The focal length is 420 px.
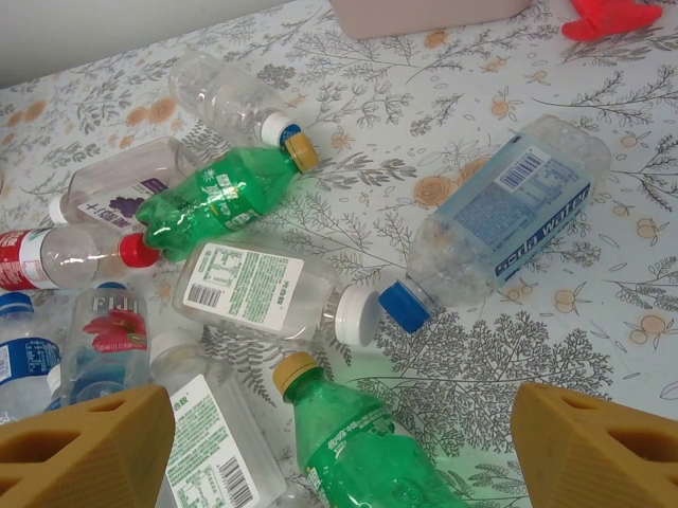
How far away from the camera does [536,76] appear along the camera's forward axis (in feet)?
1.09

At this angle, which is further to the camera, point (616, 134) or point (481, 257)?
point (616, 134)

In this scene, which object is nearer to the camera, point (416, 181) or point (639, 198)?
point (639, 198)

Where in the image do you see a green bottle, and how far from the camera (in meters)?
(360, 449), 0.216 meters

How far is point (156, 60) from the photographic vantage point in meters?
0.54

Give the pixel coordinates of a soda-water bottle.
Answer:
(509, 211)

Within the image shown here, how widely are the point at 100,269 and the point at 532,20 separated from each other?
0.45 metres

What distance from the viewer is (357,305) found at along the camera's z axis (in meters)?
0.27

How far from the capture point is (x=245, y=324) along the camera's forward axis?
29.3 cm

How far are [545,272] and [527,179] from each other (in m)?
0.07

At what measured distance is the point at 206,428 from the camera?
0.27m

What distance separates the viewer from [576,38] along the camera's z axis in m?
0.32

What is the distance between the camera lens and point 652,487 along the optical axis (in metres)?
0.06

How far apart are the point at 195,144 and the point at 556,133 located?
353 mm

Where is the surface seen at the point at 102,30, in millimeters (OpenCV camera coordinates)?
(-355, -333, 616)

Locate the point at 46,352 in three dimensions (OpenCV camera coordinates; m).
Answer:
(-0.259, 0.088, 0.364)

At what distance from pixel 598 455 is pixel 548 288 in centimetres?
22.6

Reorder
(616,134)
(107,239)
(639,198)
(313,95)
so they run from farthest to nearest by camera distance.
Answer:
(313,95) > (107,239) > (616,134) > (639,198)

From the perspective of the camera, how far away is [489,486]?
0.24m
